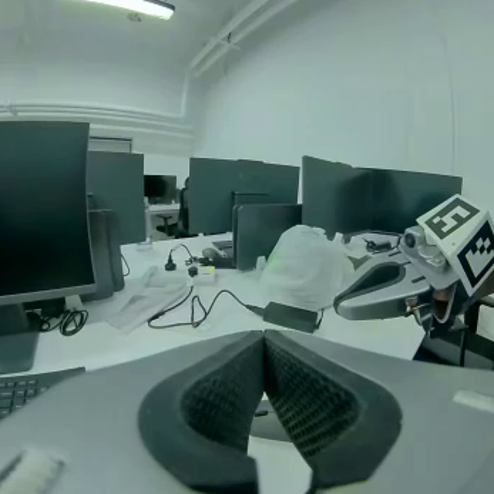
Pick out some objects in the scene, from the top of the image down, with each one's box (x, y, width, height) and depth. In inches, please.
1. black computer monitor: [87, 151, 60, 94], 24.6 in
2. black computer monitor: [302, 157, 71, 79], 33.9 in
3. black computer monitor: [188, 158, 112, 77], 35.2 in
4. black computer monitor: [370, 169, 93, 64], 41.3 in
5. black computer monitor: [144, 175, 34, 29], 124.7 in
6. black office chair: [157, 188, 34, 51], 107.0 in
7. white plastic bag: [261, 225, 93, 87], 21.3 in
8. white plastic bag: [103, 266, 86, 67], 21.2 in

